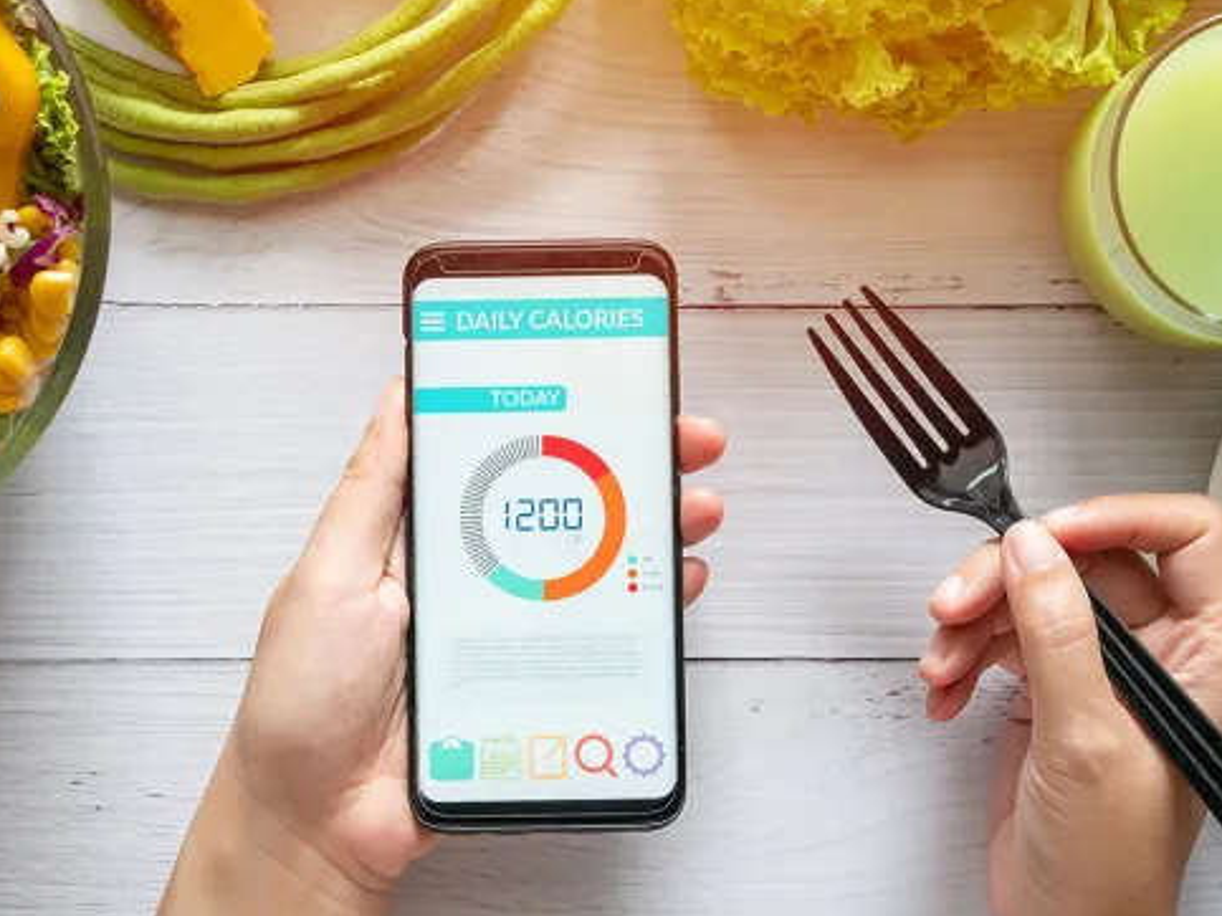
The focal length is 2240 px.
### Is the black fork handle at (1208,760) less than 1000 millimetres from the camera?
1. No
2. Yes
2

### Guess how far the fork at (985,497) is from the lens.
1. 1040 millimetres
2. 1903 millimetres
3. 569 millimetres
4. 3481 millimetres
3

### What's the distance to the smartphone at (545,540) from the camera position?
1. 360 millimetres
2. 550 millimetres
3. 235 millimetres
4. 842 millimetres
2

